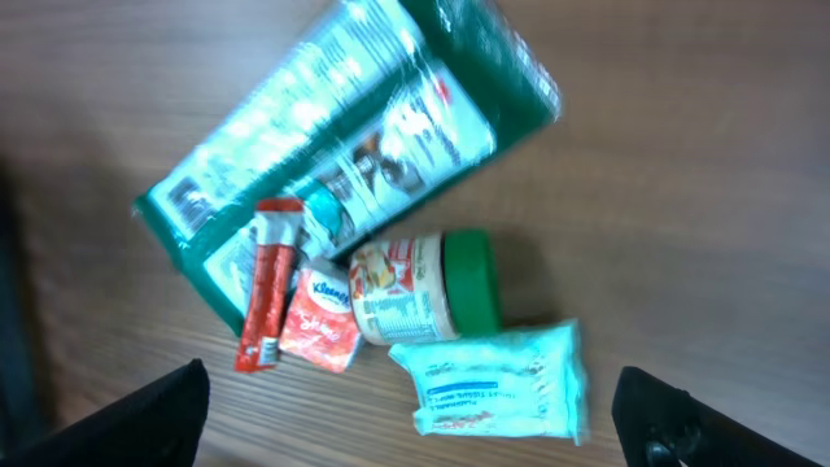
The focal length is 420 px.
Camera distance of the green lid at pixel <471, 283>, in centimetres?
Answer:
23.3
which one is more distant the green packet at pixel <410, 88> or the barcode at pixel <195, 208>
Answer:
barcode
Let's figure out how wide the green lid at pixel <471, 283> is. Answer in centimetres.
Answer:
2.9
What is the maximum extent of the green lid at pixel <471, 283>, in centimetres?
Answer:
6.3
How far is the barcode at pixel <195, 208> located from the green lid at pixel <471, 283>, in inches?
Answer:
8.8
